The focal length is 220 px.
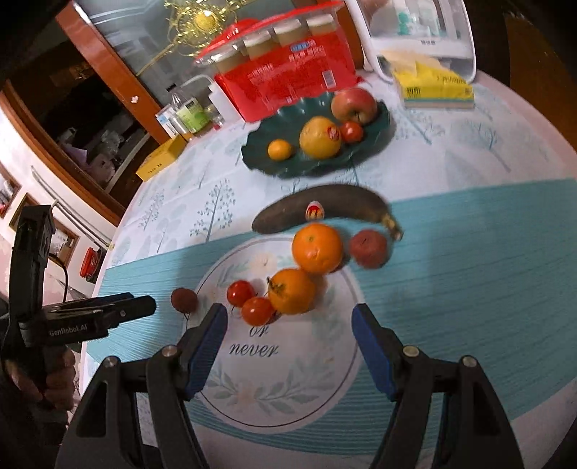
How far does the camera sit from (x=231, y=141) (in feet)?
1.457

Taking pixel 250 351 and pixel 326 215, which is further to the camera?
pixel 326 215

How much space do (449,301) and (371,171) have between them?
16.9cm

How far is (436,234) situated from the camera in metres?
0.171

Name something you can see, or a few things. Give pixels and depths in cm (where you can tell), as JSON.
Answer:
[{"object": "blackened banana", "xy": [328, 210], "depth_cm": 20.9}, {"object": "small orange fruit", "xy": [279, 149], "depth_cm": 28.9}, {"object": "apple", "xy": [353, 105], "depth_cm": 24.4}, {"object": "white plastic container", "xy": [422, 32]}, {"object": "yellow book", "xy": [436, 88], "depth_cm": 21.9}, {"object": "red package", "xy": [284, 75], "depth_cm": 34.6}]

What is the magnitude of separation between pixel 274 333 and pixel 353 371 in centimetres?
7.8

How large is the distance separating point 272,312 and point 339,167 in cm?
19.3

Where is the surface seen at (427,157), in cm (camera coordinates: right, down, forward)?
(16.9, -11.1, 21.5)

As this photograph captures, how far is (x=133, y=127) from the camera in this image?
1412 mm

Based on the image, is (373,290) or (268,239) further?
(268,239)

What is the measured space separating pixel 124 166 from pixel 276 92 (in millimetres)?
1400

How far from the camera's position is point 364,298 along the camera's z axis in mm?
173

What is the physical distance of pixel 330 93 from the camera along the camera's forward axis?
1.121 feet

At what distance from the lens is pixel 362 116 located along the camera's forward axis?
10.09 inches

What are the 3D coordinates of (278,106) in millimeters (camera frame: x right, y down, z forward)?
(-23, -314, 414)

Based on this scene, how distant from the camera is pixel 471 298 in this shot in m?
0.131

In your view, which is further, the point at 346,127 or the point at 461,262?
the point at 346,127

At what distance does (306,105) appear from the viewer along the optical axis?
362 millimetres
